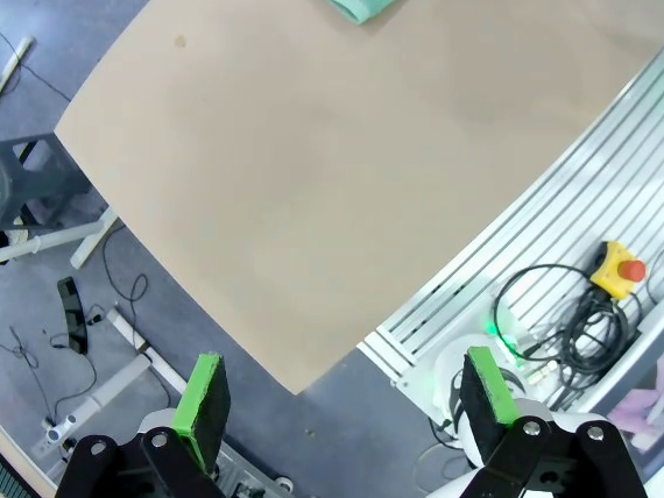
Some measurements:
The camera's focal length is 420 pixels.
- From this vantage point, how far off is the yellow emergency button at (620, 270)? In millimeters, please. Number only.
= 594
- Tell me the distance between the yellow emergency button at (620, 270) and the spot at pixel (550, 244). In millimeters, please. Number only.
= 135
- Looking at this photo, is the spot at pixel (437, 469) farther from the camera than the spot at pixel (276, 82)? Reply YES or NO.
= YES.
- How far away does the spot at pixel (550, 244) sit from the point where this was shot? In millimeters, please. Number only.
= 669
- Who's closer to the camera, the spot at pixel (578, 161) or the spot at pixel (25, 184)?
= spot at pixel (578, 161)
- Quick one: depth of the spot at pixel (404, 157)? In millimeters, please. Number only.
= 539
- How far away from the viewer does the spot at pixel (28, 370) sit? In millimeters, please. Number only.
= 1787
